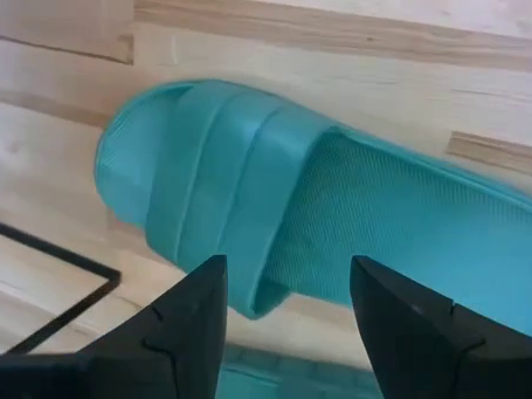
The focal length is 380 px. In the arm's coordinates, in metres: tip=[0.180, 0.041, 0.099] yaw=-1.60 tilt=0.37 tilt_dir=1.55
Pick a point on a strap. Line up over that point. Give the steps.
Strap: at (223, 173)
Going straight down, the gripper lands at: (354, 176)
Gap right in the picture ≈ -0.055 m
Gap up in the picture ≈ 0.005 m
Picture right, in the arm's axes = (cos(yaw), sin(yaw)) = (cos(-1.60), sin(-1.60)) = (-0.029, -1.000)
Picture up, in the arm's axes = (-sin(yaw), cos(yaw)) = (1.000, -0.029)
Move = gap right × picture right + gap up × picture up = -0.055 × (-0.029, -1.000) + 0.005 × (1.000, -0.029) = (0.007, 0.055) m
New position = tip + move = (0.180, 0.041) + (0.007, 0.055) = (0.187, 0.096) m
Length of the move = √(0.007² + 0.055²) = 0.055 m
Lined up before the move (within 0.02 m)? 0.055 ≥ 0.02, so no
